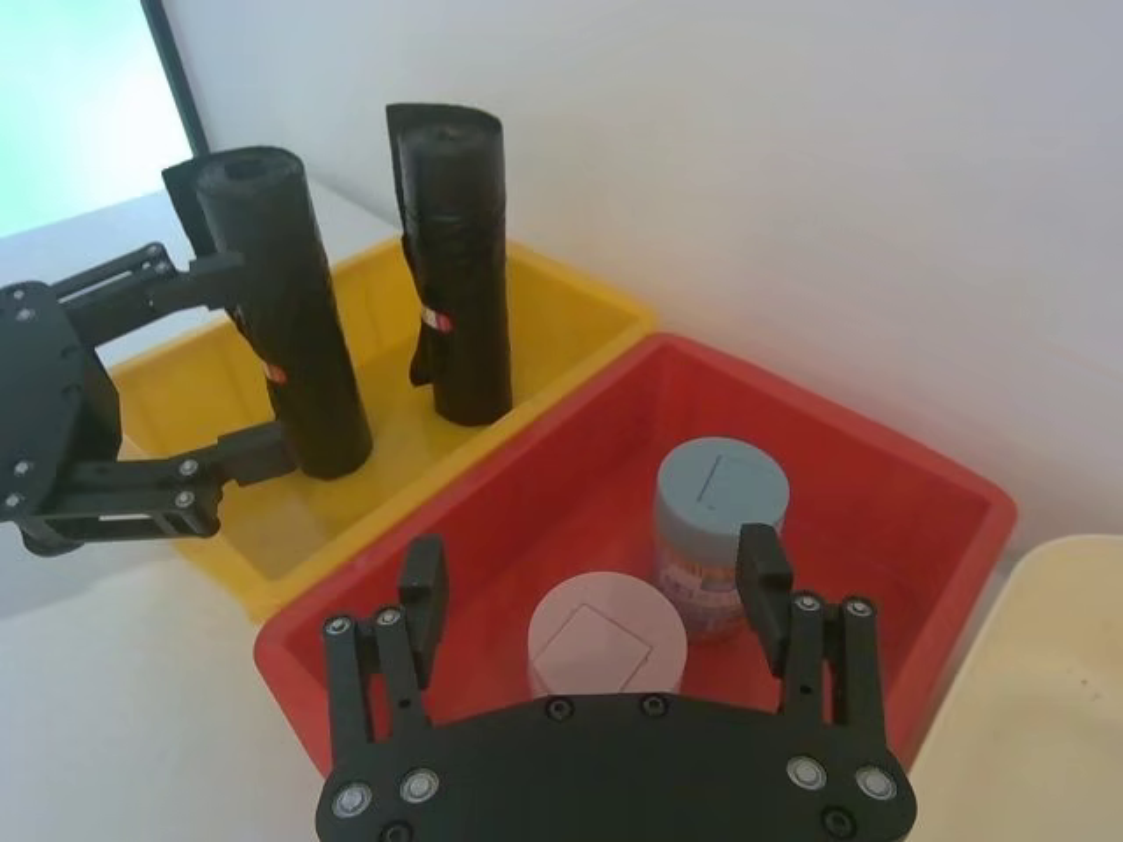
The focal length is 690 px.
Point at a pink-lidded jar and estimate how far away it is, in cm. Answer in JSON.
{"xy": [606, 639], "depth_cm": 20.9}
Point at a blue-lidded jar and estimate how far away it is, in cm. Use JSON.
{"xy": [720, 507], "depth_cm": 24.8}
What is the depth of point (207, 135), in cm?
79.0
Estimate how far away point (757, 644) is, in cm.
29.6
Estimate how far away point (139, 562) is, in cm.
32.3
